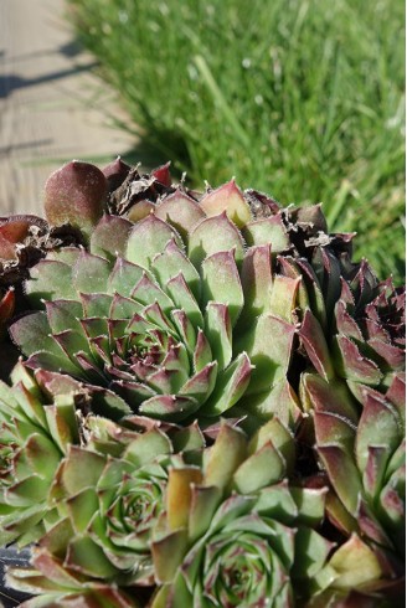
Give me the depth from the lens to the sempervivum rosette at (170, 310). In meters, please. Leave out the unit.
0.355
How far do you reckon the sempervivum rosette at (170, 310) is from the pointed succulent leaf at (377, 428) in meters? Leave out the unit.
0.076
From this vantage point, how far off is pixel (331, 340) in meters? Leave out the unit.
0.357
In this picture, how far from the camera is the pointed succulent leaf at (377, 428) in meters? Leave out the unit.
0.322
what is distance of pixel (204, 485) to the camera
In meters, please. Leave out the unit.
0.306
